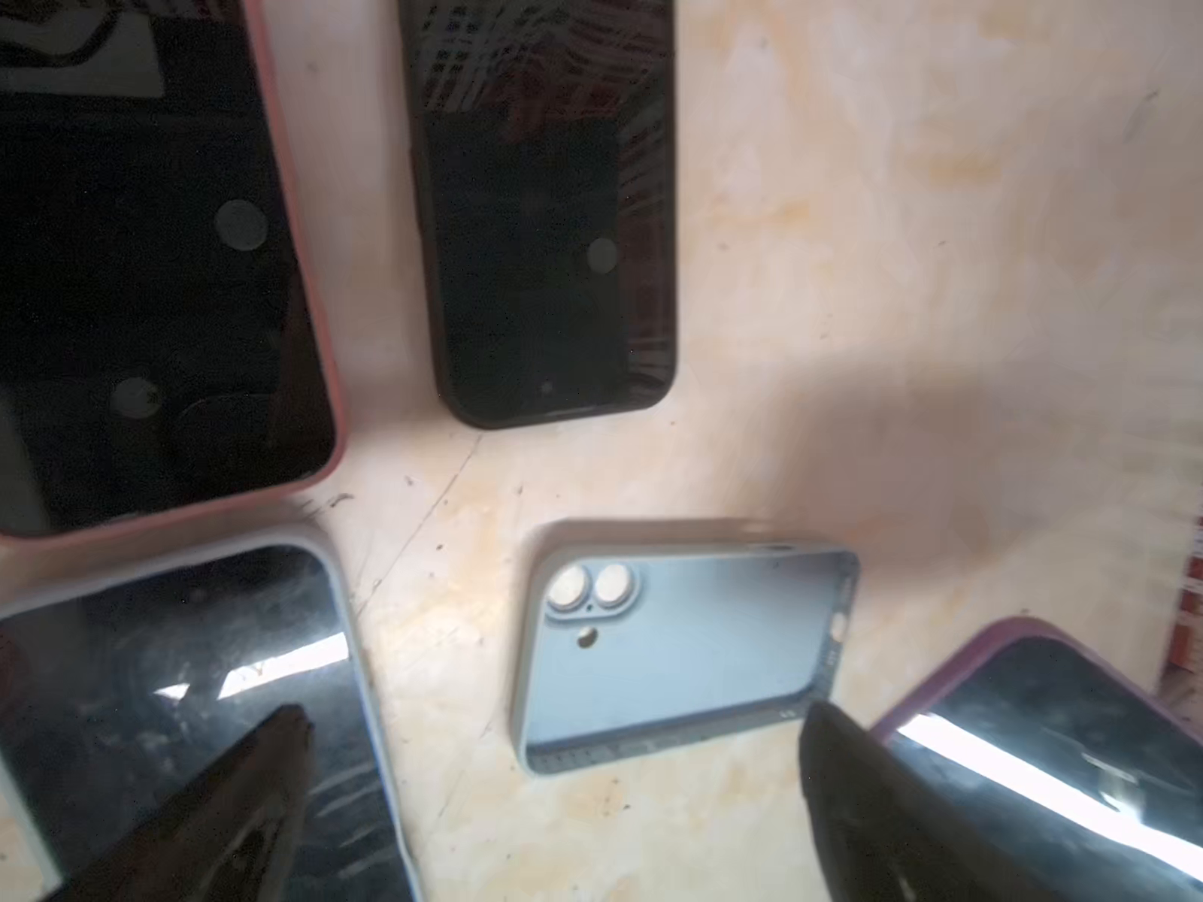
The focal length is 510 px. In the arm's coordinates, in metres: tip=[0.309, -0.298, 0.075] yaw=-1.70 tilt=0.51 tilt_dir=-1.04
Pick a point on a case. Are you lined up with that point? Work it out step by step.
Case: pixel (674, 649)
Going straight down, the gripper lands at: (461, 591)
Offset right in the picture ≈ 0.080 m
Offset up in the picture ≈ -0.036 m
Picture right, in the arm's axes = (cos(yaw), sin(yaw)) = (cos(-1.70), sin(-1.70)) = (-0.129, -0.992)
Picture up, in the arm's axes = (-sin(yaw), cos(yaw)) = (0.992, -0.129)
Move = offset right × picture right + offset up × picture up = 0.080 × (-0.129, -0.992) + (-0.036) × (0.992, -0.129) = (-0.046, -0.075) m
New position = tip + move = (0.309, -0.298) + (-0.046, -0.075) = (0.263, -0.373) m
Distance to move = √((-0.046)² + (-0.075)²) = 0.088 m
Lined up (within 0.02 m)? 0.088 ≥ 0.02, so no
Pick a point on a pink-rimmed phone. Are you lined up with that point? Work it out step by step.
Pink-rimmed phone: pixel (73, 258)
Going straight down, the gripper lands at: (461, 591)
Offset right in the picture ≈ -0.076 m
Offset up in the picture ≈ 0.084 m
Picture right, in the arm's axes = (cos(yaw), sin(yaw)) = (cos(-1.70), sin(-1.70)) = (-0.129, -0.992)
Picture up, in the arm's axes = (-sin(yaw), cos(yaw)) = (0.992, -0.129)
Move = offset right × picture right + offset up × picture up = -0.076 × (-0.129, -0.992) + 0.084 × (0.992, -0.129) = (0.093, 0.065) m
New position = tip + move = (0.309, -0.298) + (0.093, 0.065) = (0.402, -0.233) m
Distance to move = √(0.093² + 0.065²) = 0.113 m
Lined up (within 0.02 m)? 0.113 ≥ 0.02, so no
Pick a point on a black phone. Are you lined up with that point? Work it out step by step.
Black phone: pixel (549, 211)
Going straight down, the gripper lands at: (461, 591)
Offset right in the picture ≈ 0.023 m
Offset up in the picture ≈ 0.101 m
Picture right, in the arm's axes = (cos(yaw), sin(yaw)) = (cos(-1.70), sin(-1.70)) = (-0.129, -0.992)
Picture up, in the arm's axes = (-sin(yaw), cos(yaw)) = (0.992, -0.129)
Move = offset right × picture right + offset up × picture up = 0.023 × (-0.129, -0.992) + 0.101 × (0.992, -0.129) = (0.097, -0.036) m
New position = tip + move = (0.309, -0.298) + (0.097, -0.036) = (0.406, -0.334) m
Distance to move = √(0.097² + (-0.036)²) = 0.103 m
Lined up (within 0.02 m)? 0.103 ≥ 0.02, so no
